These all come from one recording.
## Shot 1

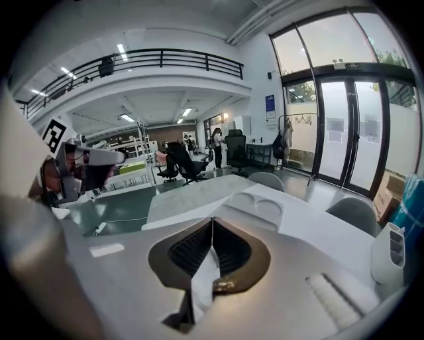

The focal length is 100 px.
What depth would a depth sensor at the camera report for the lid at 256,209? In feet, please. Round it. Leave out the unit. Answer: 1
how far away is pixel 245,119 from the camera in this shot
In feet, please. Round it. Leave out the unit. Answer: 10
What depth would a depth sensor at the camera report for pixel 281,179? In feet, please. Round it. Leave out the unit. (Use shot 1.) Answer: 7
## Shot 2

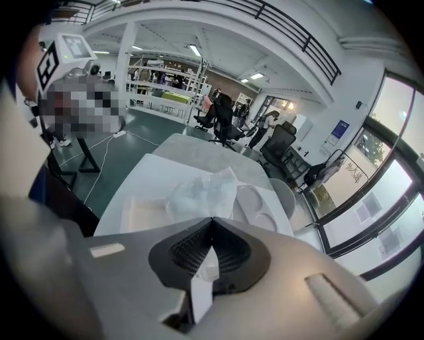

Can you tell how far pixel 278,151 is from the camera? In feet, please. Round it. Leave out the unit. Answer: 6
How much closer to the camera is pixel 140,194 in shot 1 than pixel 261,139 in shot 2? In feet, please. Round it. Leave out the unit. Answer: 5
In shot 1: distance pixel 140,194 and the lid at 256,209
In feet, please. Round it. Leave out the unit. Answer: 8
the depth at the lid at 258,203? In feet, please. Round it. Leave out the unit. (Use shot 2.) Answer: 1
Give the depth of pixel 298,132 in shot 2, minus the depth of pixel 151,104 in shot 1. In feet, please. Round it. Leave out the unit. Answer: -2
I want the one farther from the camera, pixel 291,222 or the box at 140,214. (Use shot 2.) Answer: pixel 291,222
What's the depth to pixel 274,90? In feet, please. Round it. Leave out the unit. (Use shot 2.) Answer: 12
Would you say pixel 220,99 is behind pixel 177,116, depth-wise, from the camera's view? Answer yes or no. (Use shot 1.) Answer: No.
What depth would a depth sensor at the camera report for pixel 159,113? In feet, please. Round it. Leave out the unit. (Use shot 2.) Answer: 8
